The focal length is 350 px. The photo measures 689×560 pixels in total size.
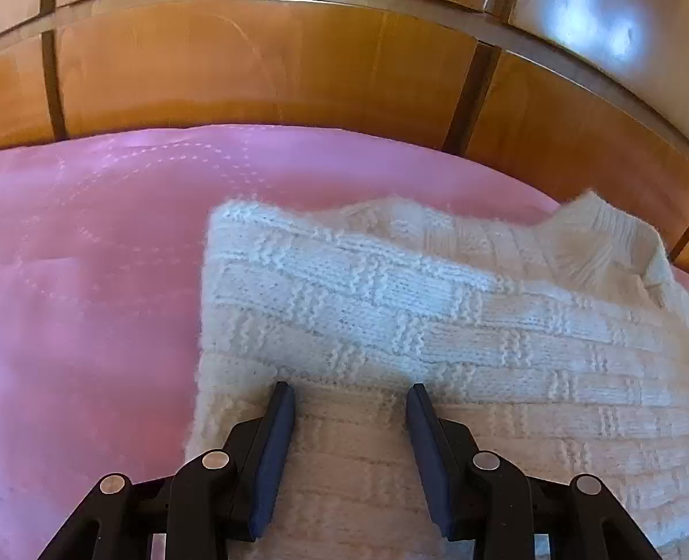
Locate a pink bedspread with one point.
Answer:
(34, 328)

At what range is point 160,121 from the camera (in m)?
0.27

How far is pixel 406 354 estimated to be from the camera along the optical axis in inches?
4.81

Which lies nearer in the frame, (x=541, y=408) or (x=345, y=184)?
(x=541, y=408)

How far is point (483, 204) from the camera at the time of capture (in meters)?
0.24

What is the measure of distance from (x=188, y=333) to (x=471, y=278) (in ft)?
0.36

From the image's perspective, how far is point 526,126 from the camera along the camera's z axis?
10.77 inches

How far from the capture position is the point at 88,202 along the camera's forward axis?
170 millimetres

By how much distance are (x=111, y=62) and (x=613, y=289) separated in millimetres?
433

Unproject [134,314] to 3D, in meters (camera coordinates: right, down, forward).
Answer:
(-0.085, 0.012, 0.124)

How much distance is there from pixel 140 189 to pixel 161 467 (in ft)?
0.53

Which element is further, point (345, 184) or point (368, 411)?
point (345, 184)

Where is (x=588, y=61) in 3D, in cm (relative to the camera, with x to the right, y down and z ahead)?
(22.0, -20.7, 21.8)

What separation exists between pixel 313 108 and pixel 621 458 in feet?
1.04

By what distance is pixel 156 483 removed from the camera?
0.07m

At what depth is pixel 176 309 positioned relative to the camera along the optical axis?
0.13 metres

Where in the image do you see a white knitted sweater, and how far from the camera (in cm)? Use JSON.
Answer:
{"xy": [436, 322], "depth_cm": 12.7}

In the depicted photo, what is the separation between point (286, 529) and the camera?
80 millimetres

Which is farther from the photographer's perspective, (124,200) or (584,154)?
(584,154)
